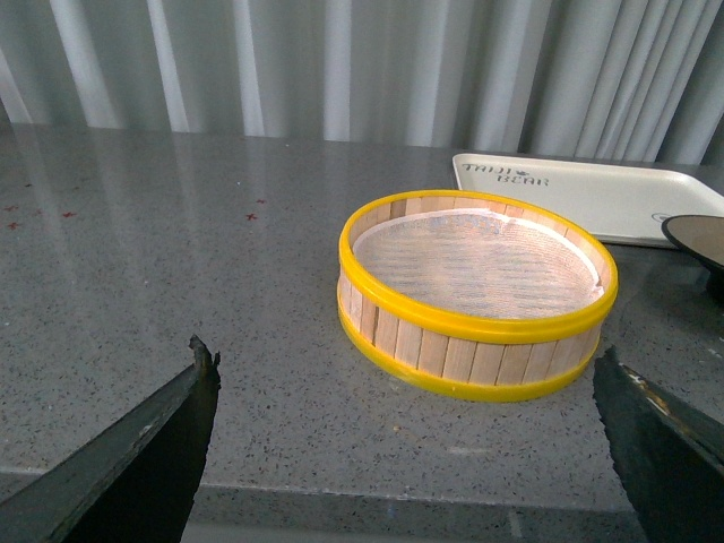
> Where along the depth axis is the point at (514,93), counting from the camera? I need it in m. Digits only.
0.73
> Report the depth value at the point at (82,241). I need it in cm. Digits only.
46
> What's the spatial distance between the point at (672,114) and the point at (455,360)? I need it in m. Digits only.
0.73
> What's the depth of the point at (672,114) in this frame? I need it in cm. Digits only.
75
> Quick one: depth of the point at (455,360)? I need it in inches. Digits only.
11
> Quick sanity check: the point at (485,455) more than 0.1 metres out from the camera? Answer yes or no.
Yes.
